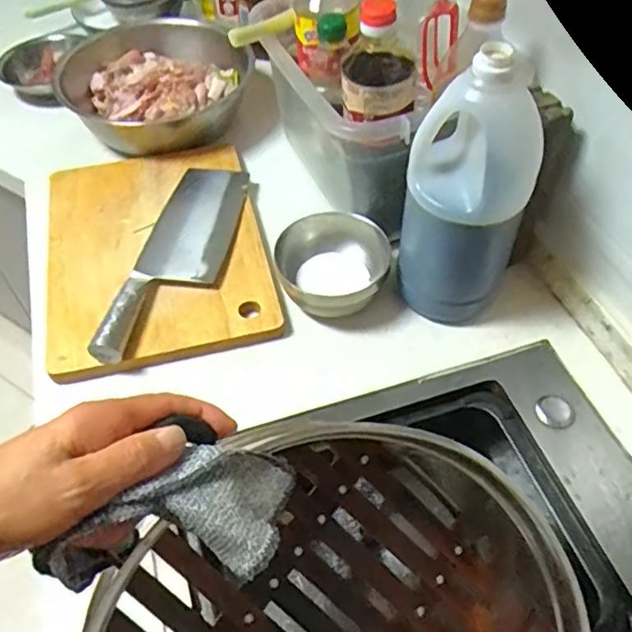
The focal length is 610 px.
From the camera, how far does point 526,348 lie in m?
0.659

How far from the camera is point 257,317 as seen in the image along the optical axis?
67.5 centimetres

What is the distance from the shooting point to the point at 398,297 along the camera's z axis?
0.692 metres

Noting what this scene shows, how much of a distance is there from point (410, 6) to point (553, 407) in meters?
0.444

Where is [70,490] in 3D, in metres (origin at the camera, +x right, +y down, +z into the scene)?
(-0.115, 0.082, 0.287)

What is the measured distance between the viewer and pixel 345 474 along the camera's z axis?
459mm

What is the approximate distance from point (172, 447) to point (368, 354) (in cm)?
37.6

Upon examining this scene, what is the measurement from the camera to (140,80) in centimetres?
87.4

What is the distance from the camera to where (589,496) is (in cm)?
57.0

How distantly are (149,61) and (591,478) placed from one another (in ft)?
2.591

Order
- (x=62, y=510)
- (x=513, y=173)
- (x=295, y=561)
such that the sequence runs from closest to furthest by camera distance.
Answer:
(x=62, y=510) → (x=295, y=561) → (x=513, y=173)

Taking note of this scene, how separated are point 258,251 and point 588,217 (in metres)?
0.363

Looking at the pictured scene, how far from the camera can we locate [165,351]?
646 millimetres

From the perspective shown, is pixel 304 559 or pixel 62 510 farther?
pixel 304 559

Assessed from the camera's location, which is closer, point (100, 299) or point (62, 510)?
point (62, 510)

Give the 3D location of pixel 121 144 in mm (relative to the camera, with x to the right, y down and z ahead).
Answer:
(-265, -234, 837)

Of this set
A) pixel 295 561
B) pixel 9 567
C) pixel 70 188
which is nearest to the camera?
pixel 295 561

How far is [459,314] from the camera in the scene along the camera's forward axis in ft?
2.182

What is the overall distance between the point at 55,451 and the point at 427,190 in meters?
0.408

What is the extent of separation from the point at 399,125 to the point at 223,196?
281mm

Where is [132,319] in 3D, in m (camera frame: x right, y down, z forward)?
(-0.196, 0.004, 0.653)

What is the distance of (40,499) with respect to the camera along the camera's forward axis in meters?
0.281

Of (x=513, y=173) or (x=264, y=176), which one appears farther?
(x=264, y=176)
